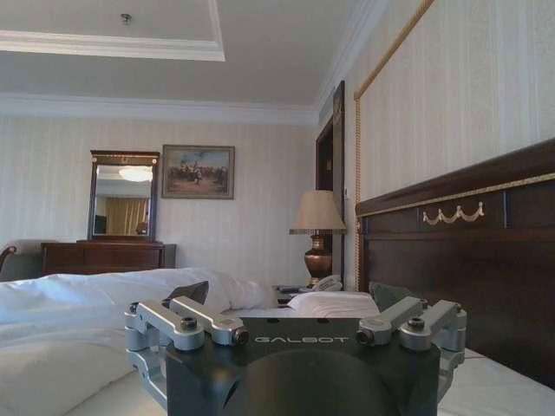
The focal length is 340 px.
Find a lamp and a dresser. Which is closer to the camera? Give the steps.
Lamp: at (318, 218), depth ≈ 230.6 cm
Dresser: at (81, 257), depth ≈ 305.3 cm
Depths: 230.6 < 305.3
Answer: lamp
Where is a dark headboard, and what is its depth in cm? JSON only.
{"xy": [490, 263], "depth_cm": 89.5}
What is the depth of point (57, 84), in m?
3.26
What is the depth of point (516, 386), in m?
0.63
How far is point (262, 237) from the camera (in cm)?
358.1
